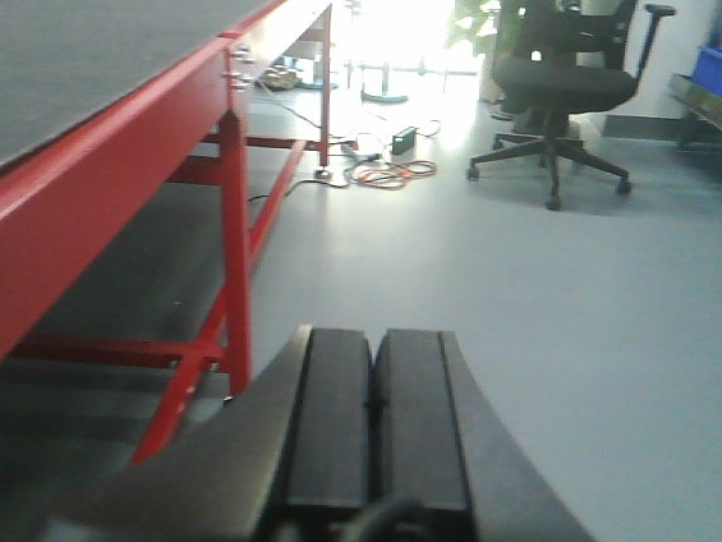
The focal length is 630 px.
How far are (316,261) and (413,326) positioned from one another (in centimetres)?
41.6

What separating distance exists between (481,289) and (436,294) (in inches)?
5.51

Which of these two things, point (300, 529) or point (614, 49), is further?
point (614, 49)

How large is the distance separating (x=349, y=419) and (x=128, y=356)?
4.269 ft

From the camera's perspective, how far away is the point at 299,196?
234.0cm

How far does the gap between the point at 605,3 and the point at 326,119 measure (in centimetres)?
157.9

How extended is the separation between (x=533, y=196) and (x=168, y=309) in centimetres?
145.6

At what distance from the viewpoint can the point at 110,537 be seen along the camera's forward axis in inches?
2.49

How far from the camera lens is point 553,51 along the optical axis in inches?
101.09

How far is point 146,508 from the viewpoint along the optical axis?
0.229 feet

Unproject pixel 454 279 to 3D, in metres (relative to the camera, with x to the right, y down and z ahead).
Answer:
(0.276, 0.024, 1.877)

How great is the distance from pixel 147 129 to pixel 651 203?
223.2 cm

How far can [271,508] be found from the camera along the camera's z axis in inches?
3.02

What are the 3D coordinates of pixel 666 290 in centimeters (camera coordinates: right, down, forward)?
(89.9, 5.7, 188.8)

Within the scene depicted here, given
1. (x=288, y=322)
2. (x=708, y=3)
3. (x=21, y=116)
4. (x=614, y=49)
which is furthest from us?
(x=708, y=3)

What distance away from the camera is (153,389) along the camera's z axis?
1.40 meters

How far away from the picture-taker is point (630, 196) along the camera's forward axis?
8.102 ft

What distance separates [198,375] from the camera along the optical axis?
4.129ft

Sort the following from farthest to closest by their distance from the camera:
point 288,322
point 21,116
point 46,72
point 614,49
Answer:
point 614,49
point 288,322
point 46,72
point 21,116

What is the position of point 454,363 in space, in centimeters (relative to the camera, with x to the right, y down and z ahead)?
(1.7, 1.6, 11.4)

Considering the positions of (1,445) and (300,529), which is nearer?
(300,529)

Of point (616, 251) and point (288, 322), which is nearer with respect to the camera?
point (288, 322)

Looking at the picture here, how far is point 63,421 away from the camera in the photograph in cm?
131.5
